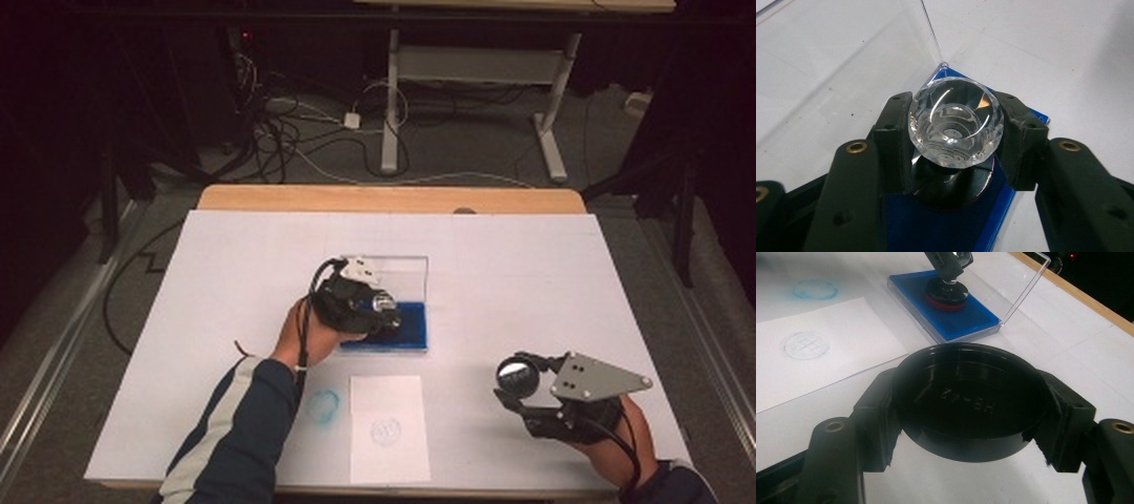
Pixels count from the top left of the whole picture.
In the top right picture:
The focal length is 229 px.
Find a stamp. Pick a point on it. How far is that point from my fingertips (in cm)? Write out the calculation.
Where the fingertips would meet: pixel (950, 116), depth: about 10.8 cm
Stamp: pixel (955, 122), depth: about 8.4 cm
Forward = object depth - fingertip depth = 8.4 - 10.8 = -2.4 cm
Right of the fingertips: about 0.1 cm
Down from the fingertips: about 0.3 cm
Straight-line distance = sqrt(forward^2 + right^2 + down^2) = sqrt((-2.4)^2 + 0.1^2 + 0.3^2) = 2.4 cm
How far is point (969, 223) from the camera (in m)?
0.122
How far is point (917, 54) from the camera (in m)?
0.192
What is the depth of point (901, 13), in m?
0.214
